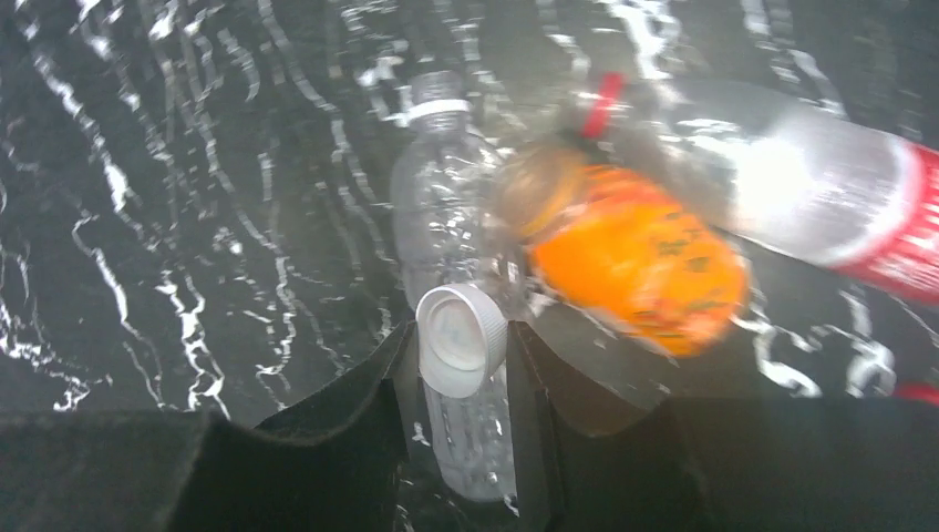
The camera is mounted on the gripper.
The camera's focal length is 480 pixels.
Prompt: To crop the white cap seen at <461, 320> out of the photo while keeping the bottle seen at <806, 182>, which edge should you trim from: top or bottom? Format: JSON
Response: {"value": "bottom"}

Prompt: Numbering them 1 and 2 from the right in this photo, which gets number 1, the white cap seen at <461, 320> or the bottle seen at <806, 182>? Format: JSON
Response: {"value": "the bottle"}

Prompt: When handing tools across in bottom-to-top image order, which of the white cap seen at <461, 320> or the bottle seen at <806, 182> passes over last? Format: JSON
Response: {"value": "the bottle"}

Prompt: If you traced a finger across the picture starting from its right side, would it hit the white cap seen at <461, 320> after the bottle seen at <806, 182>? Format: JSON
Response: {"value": "yes"}

